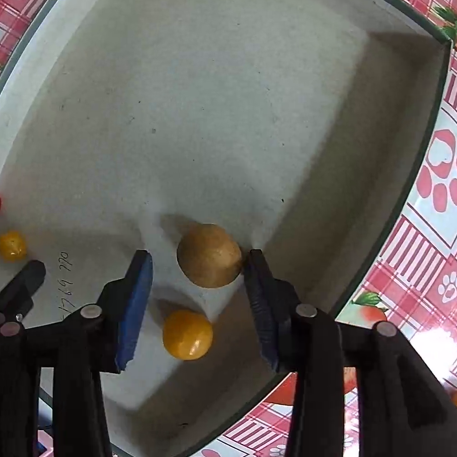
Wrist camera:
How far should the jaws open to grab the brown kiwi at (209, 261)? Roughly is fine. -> about 0.03 metres
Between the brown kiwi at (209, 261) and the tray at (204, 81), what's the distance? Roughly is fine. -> about 0.09 metres
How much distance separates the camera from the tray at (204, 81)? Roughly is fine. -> about 0.14 metres
